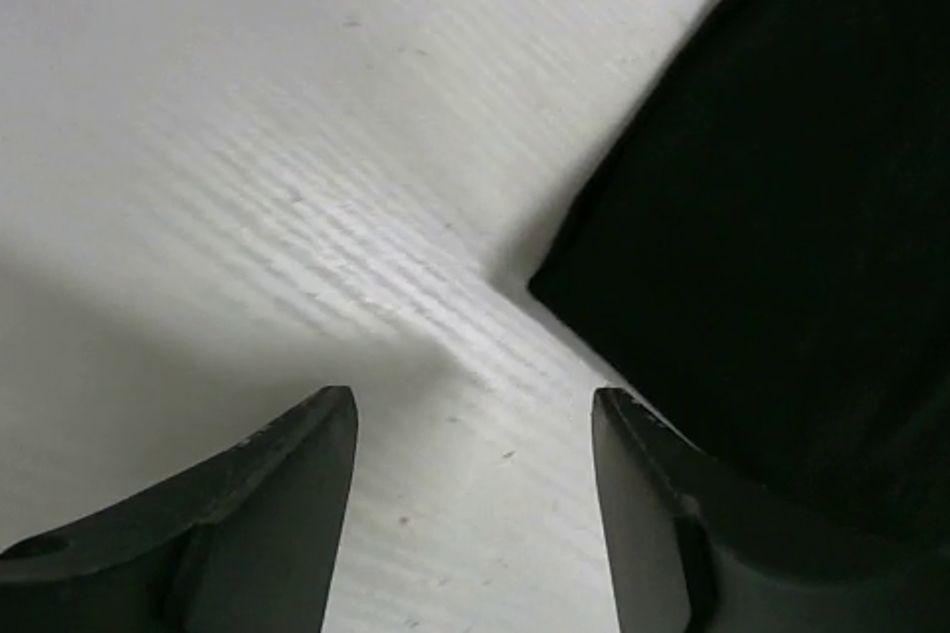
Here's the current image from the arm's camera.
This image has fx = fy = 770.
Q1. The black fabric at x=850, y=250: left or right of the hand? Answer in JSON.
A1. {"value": "right"}

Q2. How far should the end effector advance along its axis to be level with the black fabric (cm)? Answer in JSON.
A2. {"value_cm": 8.4}

